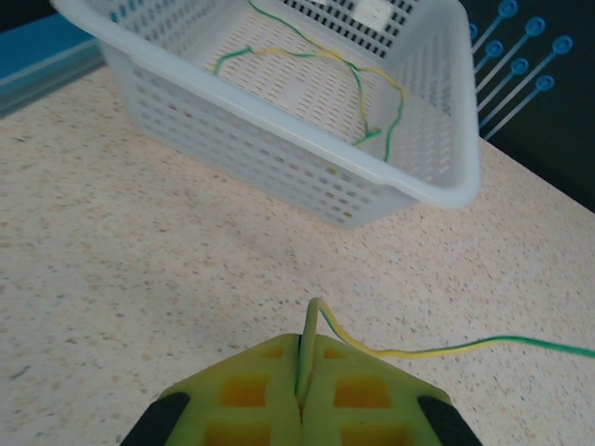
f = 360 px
Prompt: distance from the spot at (406, 143) to the spot at (183, 147)? (in centimeters)
Response: Roughly 18.2 cm

Prompt: How far off is the spot at (397, 255) from whoever took this picture? (in centimeters)
Response: Roughly 30.9 cm

Prompt: what is distance of the spot at (183, 147) to the camera
(in centimeters)
Response: Roughly 26.4 cm

Prompt: quick q: the spot at (406, 143) farther from cam than the spot at (186, 328)?
Response: Yep

Prompt: please estimate depth for the spot at (59, 366)
(in centimeters)
Response: Roughly 18.4 cm

Prompt: I'm wondering how far the spot at (59, 366) is from the spot at (111, 216). (in centimeters)
Response: Roughly 9.3 cm

Prompt: Could you estimate how far the spot at (111, 216) is from the camera? (in centimeters)
Response: Roughly 23.6 cm

Prompt: How far away from the viewer does the spot at (385, 385) sit? (in centimeters)
Response: Roughly 6.8 cm

